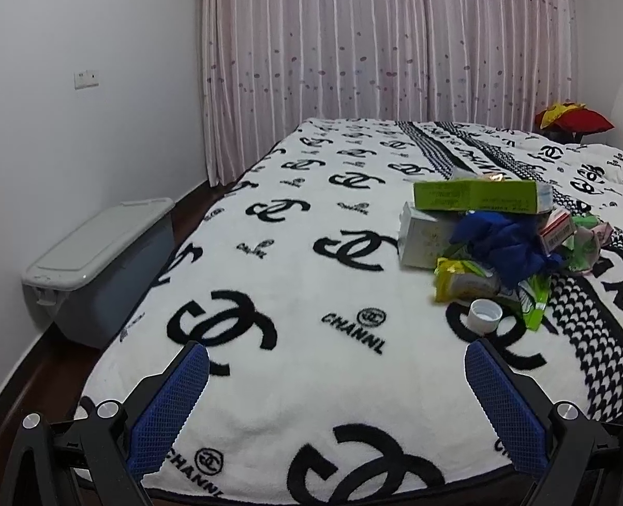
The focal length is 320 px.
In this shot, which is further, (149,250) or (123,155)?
(123,155)

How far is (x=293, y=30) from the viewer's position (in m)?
1.934

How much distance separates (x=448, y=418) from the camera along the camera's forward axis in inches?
8.16

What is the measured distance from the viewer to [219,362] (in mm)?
265

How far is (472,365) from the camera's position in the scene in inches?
3.92

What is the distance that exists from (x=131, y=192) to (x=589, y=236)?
1.883 meters

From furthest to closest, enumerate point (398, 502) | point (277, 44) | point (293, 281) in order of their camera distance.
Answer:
point (277, 44), point (293, 281), point (398, 502)

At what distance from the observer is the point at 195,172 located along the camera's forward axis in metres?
2.275

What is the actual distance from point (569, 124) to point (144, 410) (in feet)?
7.920

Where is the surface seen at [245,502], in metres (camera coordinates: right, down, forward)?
(-0.058, 0.199, 0.195)

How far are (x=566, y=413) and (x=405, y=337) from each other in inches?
8.35

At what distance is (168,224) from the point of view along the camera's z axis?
50.20 inches

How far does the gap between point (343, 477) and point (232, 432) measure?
0.093m

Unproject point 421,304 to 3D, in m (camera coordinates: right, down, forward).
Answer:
(0.108, 0.051, 0.297)

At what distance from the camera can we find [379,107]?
2149 millimetres

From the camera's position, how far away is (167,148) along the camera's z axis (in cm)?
187.0

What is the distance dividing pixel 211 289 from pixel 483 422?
30.3 centimetres

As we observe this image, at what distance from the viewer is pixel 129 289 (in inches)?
41.06

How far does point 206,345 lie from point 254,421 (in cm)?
8.9

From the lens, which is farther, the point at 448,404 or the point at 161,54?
the point at 161,54

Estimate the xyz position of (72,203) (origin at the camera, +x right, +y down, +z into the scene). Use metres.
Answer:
(-1.072, -0.220, 1.113)

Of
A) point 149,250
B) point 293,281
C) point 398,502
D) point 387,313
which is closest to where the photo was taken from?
point 398,502

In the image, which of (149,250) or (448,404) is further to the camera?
(149,250)
